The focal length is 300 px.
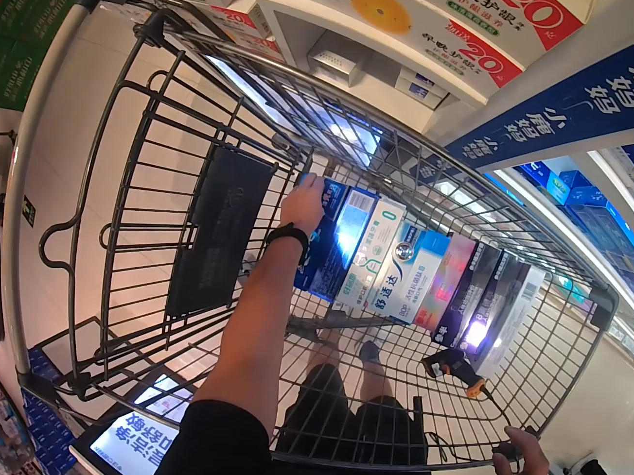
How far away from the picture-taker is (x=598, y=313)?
31.8 centimetres

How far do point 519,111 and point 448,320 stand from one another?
46.7 centimetres

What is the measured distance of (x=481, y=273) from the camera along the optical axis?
51.0 cm

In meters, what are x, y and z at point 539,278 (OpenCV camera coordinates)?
(0.422, 0.079, 0.453)

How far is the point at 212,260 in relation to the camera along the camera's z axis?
0.456 metres

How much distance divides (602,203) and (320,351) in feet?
1.987

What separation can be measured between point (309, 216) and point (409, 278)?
0.231 meters

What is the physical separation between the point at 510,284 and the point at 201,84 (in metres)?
1.318

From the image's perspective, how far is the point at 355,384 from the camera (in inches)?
38.22

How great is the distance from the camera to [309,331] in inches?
26.86

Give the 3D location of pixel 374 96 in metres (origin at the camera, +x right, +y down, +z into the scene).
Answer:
(0.066, -0.173, 0.334)

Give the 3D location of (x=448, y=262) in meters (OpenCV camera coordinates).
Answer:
(0.253, 0.048, 0.537)

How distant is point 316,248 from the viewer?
586mm

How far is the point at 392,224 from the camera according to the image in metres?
0.540

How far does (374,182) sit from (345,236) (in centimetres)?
16.4

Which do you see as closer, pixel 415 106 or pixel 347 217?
pixel 415 106

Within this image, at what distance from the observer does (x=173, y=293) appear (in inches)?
15.66

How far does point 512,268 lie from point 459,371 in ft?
0.813

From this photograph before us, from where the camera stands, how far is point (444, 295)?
538 millimetres
